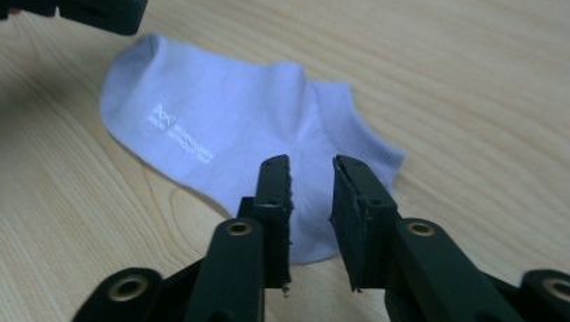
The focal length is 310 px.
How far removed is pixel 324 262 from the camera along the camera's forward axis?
0.121 meters

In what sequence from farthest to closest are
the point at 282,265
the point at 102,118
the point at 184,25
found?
the point at 184,25 > the point at 102,118 > the point at 282,265

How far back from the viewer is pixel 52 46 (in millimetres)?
225

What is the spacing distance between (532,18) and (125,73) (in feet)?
0.808

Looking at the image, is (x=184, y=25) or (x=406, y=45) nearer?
(x=406, y=45)

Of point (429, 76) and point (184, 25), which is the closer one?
point (429, 76)

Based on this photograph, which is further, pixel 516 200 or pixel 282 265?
pixel 516 200

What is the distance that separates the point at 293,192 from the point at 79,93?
163mm

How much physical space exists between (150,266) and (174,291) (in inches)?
3.03

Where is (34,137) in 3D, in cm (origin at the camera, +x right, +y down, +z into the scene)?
(-14.7, -1.4, 17.7)

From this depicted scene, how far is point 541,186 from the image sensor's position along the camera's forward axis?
0.411 ft

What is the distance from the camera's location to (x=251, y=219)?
74 mm

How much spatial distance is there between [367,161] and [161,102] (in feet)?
0.359

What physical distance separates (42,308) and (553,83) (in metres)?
0.256

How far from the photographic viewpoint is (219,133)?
159mm

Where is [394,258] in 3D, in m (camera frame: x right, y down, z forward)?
(0.025, 0.022, 0.070)

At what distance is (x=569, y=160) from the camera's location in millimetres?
130

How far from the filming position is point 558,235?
115 mm

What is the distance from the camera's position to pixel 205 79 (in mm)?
182

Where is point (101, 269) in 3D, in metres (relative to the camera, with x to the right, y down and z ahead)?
(-0.079, 0.047, 0.130)

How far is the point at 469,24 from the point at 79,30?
275 mm

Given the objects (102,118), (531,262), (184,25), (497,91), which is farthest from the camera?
(184,25)

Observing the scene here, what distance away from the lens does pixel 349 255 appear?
0.082 m
